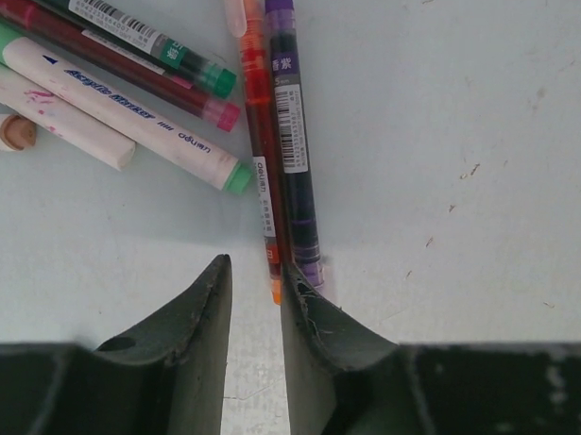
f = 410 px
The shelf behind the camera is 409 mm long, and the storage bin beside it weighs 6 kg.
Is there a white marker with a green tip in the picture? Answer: Yes, there is a white marker with a green tip on the left side.
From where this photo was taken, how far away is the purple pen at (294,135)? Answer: about 5.6 inches
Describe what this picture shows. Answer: Several colored pens and markers lie on a pale surface, with two dark gripper fingers reaching in from the bottom edge.
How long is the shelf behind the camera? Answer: The shelf behind the camera is 409 mm long.
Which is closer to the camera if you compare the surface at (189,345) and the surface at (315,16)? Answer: the surface at (189,345)
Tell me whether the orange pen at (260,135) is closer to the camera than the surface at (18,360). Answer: no
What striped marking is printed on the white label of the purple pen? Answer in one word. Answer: Barcode
